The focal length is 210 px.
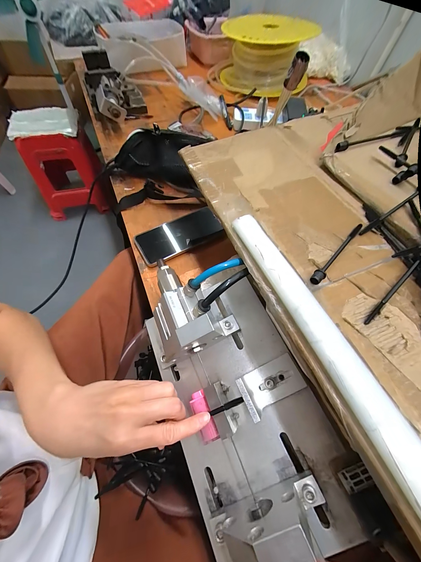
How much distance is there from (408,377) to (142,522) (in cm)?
42.5

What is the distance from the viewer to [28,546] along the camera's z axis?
0.23m

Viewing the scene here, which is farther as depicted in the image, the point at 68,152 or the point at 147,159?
the point at 68,152

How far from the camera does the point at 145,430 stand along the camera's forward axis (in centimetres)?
19.0

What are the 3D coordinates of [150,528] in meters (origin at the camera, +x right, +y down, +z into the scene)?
(-0.091, 0.374, 0.324)

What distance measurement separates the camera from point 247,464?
0.732ft

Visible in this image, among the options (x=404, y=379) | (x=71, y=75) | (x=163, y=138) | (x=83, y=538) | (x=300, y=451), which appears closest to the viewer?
(x=404, y=379)

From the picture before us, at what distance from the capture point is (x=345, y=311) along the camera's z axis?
7.51 inches

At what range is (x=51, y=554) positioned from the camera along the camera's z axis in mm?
250

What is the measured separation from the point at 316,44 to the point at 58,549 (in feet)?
4.69

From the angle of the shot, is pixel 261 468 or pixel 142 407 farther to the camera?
pixel 261 468

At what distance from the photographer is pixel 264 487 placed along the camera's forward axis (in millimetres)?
211

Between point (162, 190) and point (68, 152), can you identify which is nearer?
point (162, 190)

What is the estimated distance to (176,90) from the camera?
67.6cm

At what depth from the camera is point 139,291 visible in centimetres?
47.4

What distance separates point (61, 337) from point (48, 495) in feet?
0.71

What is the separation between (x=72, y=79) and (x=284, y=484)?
302.9 cm

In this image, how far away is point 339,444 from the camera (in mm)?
209

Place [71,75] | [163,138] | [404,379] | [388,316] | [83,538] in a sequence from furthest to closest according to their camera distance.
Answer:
1. [71,75]
2. [163,138]
3. [83,538]
4. [388,316]
5. [404,379]

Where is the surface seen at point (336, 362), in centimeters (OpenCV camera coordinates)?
(9.3, 6.0, 15.7)

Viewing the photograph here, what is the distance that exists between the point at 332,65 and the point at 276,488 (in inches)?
47.41

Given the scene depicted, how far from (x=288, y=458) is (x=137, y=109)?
0.87 metres

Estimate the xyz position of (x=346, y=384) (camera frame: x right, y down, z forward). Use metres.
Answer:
(0.096, 0.072, 0.150)
